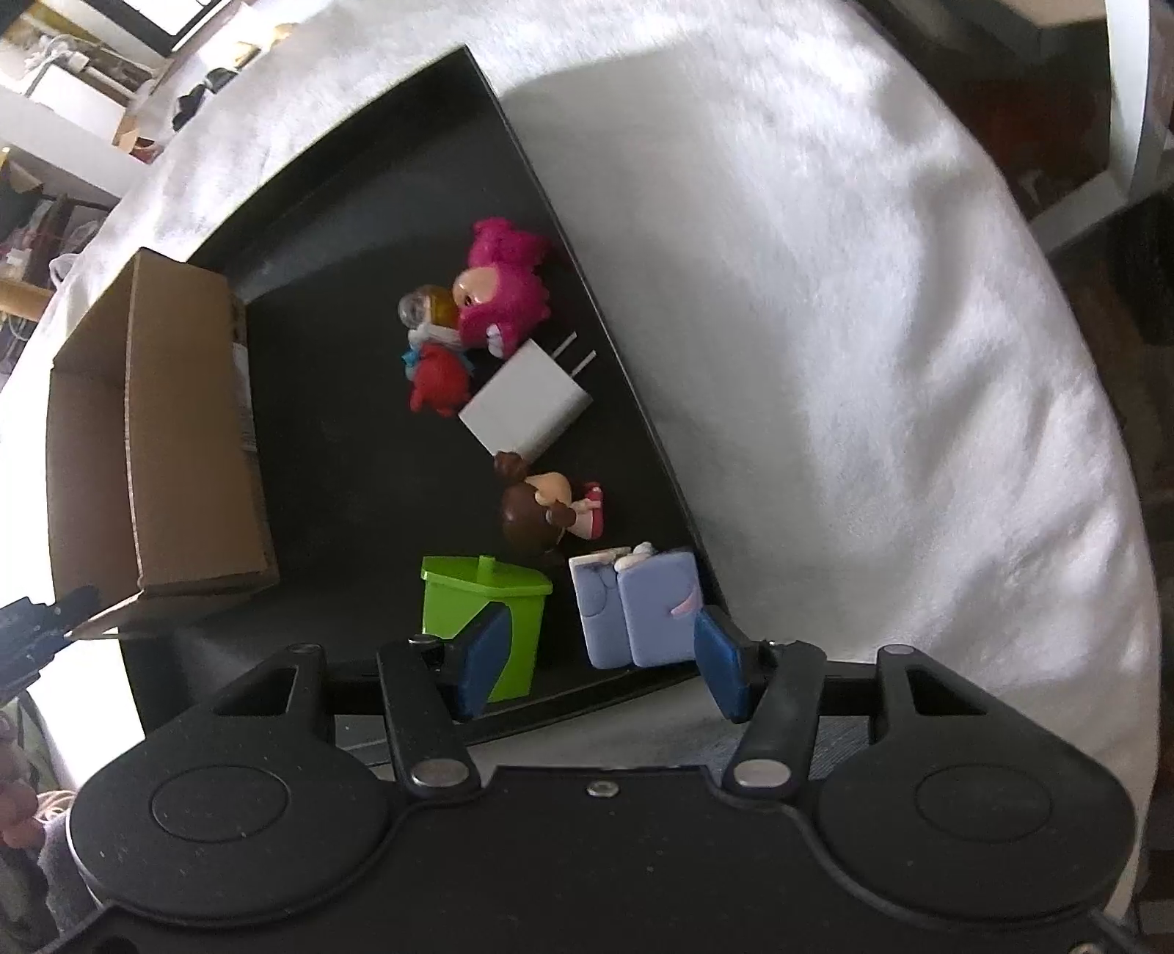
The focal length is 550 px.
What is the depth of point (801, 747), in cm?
6.1
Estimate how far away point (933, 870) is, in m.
0.04
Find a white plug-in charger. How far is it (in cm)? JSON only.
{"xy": [525, 401], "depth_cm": 21.5}
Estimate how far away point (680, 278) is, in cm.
21.6
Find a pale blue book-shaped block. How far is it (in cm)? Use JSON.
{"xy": [639, 610], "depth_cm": 17.8}
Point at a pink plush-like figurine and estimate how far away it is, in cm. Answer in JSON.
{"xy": [507, 283], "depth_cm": 20.9}
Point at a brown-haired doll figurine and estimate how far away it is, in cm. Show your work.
Position in the image: (544, 511)
Endpoints: (501, 503), (602, 501)
Apparent span = √((602 − 501)² + (503 − 501)²) = 101 px
Actual span ≈ 3.8 cm
Distance from the camera = focal length × actual span / apparent span = 550 × 3.8 / 101 = 20.7 cm
